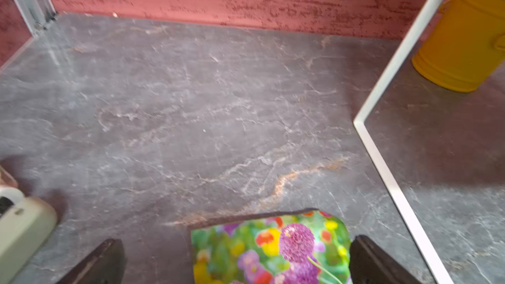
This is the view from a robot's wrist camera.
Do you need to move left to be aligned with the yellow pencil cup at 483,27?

No.

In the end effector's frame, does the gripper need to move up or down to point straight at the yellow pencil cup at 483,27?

The gripper should go up.

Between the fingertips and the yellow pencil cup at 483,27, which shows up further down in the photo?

In the photo, the fingertips appear further down.

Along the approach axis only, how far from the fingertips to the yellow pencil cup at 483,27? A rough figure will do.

I'd say 24 cm.

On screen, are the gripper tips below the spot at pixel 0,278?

No.

